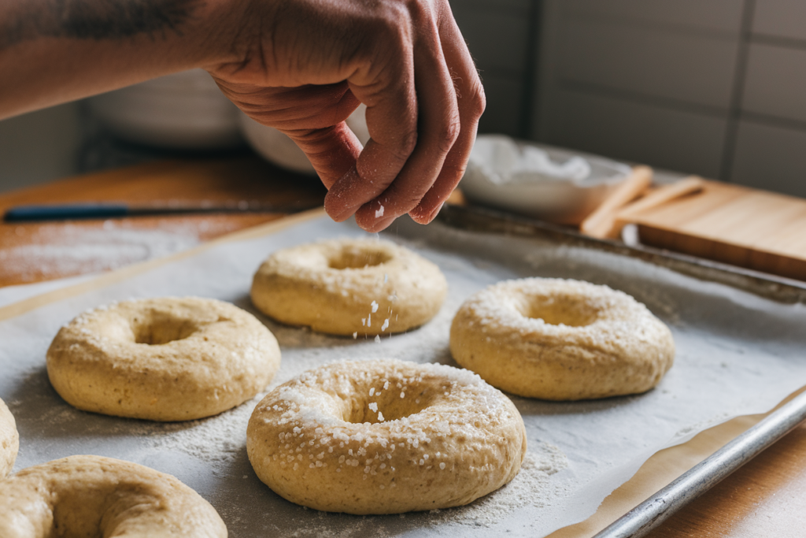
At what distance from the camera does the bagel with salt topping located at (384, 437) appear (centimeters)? The distance from the camera to the bagel with salt topping located at (384, 437) is 44.6 centimetres.
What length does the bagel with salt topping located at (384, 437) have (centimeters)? The physical length of the bagel with salt topping located at (384, 437) comes to roughly 10.5 centimetres.
